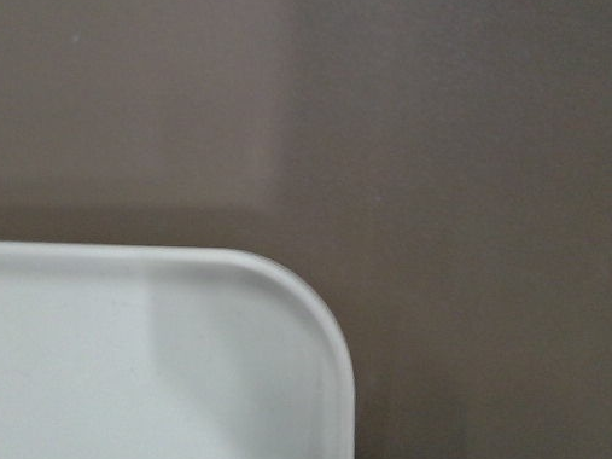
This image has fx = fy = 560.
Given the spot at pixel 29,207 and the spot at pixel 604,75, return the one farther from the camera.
That would be the spot at pixel 29,207.

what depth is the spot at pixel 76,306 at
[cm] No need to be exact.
I'd say 16 cm.

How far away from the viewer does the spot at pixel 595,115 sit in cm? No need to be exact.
Around 13 cm.

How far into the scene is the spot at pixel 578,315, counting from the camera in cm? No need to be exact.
Approximately 14 cm.

